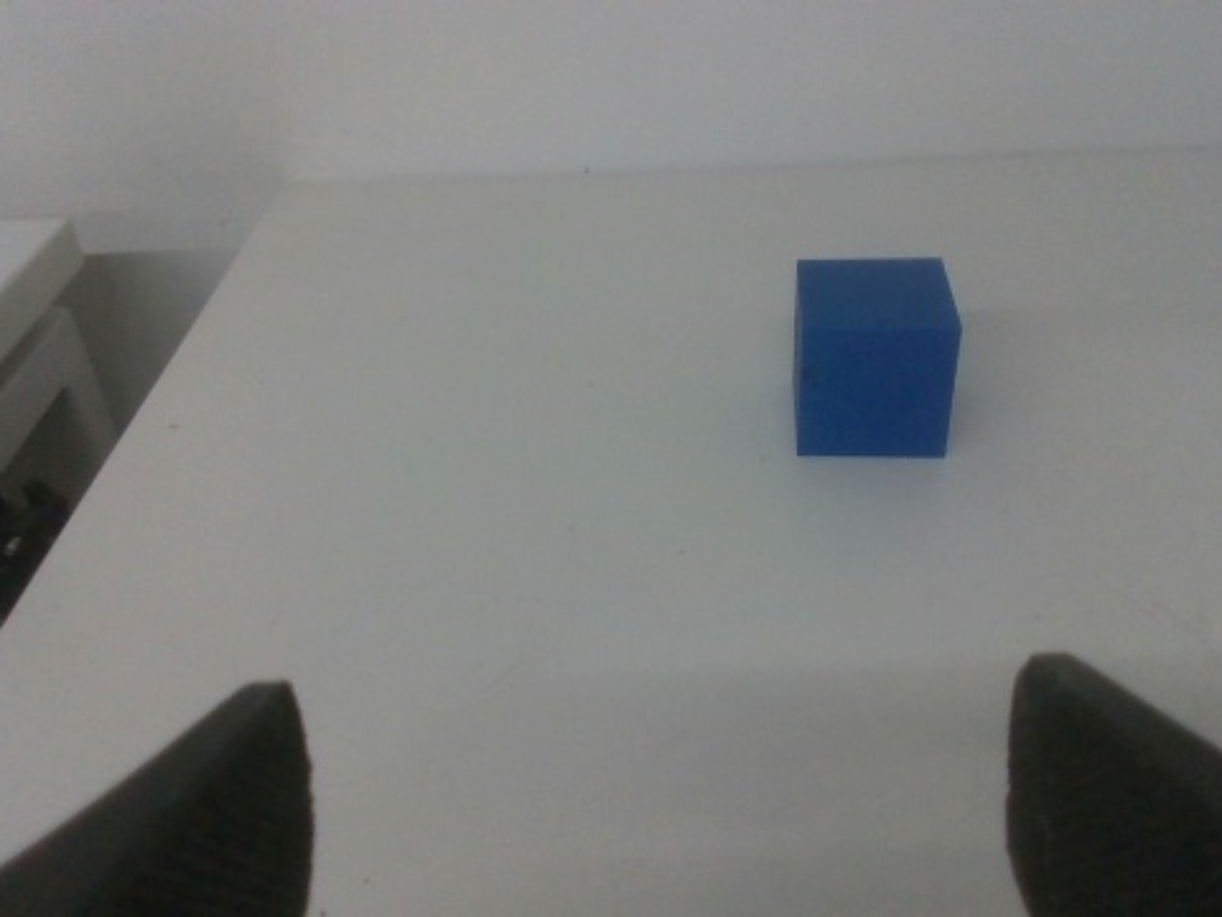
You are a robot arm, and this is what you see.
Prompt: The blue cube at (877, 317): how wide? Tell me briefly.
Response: The real width of the blue cube at (877, 317) is roughly 48 mm.

